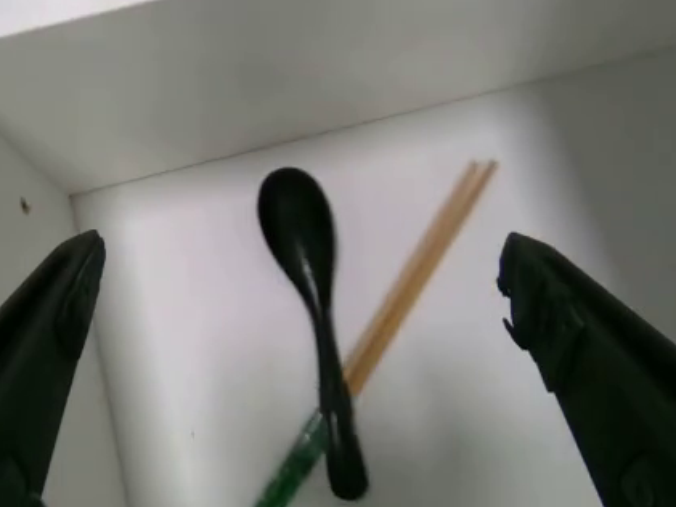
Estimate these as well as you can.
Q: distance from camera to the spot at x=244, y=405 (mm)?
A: 282 millimetres
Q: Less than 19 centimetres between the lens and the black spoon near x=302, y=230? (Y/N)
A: N
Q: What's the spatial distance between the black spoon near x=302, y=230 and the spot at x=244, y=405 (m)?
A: 0.100 metres
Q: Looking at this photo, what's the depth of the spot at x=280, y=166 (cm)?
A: 30.7 centimetres
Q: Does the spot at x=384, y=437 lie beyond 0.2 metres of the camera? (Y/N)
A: Y
